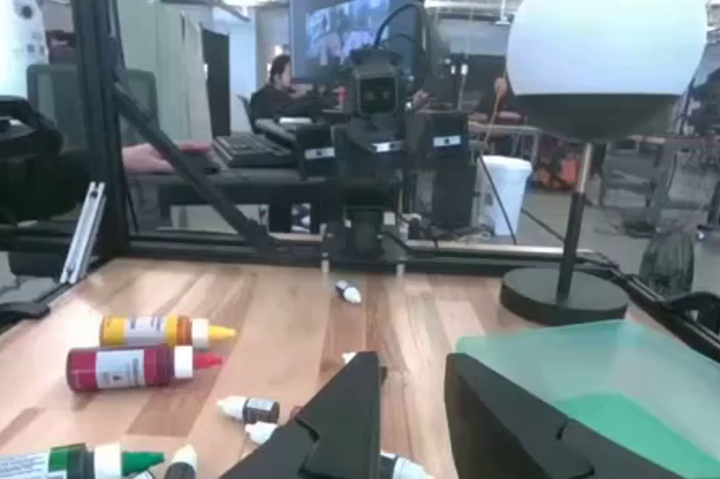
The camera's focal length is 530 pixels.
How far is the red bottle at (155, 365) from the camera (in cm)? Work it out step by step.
Physical size: about 12.4 cm
Edge pixels: (66, 370), (220, 363)
Size in pixels = sqrt((220 - 66)^2 + (370 - 363)^2) = 154 px
Depth = focal length * physical size / size in pixels = 530 * 12.4 / 154 = 42.7 cm
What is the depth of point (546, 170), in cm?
579.3
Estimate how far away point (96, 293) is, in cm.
63.1
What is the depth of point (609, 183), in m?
5.41
